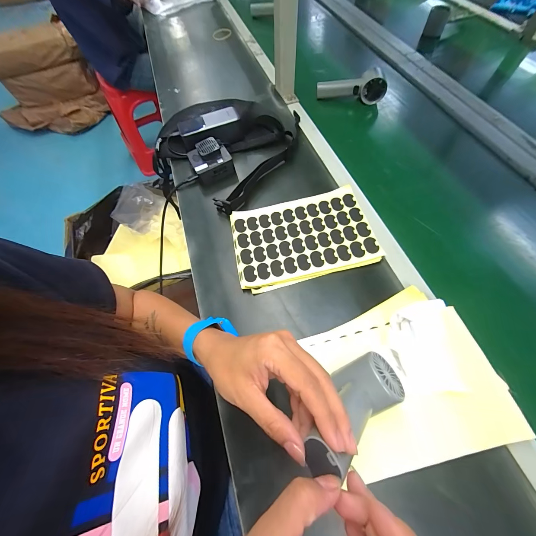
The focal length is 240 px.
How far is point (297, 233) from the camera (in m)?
0.41
